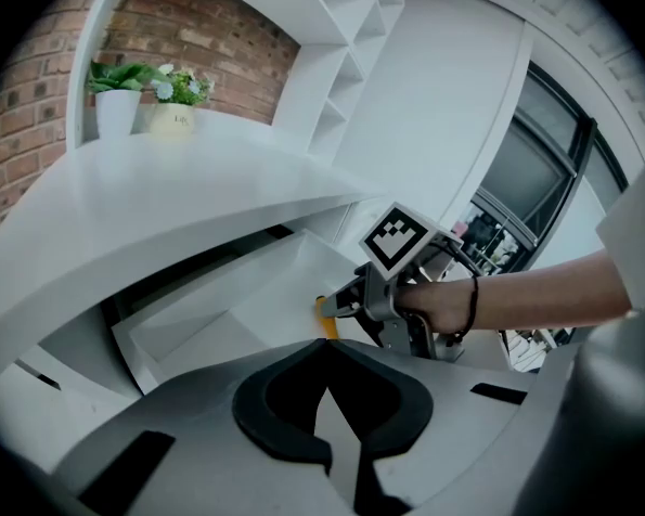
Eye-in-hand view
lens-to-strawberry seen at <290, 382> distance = no strawberry visible
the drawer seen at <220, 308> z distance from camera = 0.21 meters
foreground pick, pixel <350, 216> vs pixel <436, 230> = pixel <436, 230>
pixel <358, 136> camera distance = 0.94 meters
